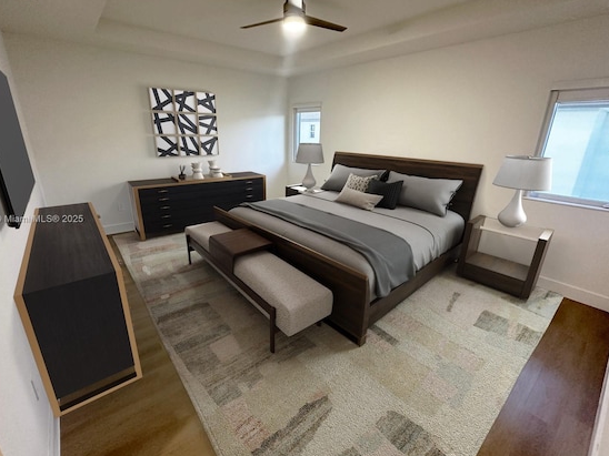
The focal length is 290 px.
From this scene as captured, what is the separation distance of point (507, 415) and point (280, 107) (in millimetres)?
5022

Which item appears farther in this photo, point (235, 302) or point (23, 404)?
point (235, 302)

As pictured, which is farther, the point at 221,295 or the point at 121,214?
the point at 121,214

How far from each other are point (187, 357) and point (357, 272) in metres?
1.28

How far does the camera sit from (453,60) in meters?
3.10

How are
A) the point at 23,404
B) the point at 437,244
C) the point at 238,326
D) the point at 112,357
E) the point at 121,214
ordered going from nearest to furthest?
the point at 23,404 → the point at 112,357 → the point at 238,326 → the point at 437,244 → the point at 121,214

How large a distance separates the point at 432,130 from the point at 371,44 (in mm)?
1221

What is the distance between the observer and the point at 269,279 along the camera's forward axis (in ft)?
6.72

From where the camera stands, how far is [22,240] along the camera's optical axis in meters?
1.67

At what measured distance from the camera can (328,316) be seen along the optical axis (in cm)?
217

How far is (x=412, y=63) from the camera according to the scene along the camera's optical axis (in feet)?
11.2

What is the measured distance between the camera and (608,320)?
8.15 feet

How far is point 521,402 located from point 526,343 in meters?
0.59

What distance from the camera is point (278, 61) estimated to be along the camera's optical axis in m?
4.33

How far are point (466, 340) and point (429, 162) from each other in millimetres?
2081

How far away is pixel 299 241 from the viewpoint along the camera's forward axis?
7.86 feet

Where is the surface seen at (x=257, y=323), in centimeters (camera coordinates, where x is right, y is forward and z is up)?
(-37, 224, -74)

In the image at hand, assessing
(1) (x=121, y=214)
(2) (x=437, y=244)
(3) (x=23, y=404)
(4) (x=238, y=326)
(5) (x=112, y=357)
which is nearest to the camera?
(3) (x=23, y=404)

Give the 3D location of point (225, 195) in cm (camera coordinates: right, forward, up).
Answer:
(-122, 432, 50)

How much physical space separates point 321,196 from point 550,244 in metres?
2.35

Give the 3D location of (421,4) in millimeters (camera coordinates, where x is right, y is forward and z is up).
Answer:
(1044, 2522, 2001)

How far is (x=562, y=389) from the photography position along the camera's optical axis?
6.02ft

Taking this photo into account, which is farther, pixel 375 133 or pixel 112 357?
pixel 375 133
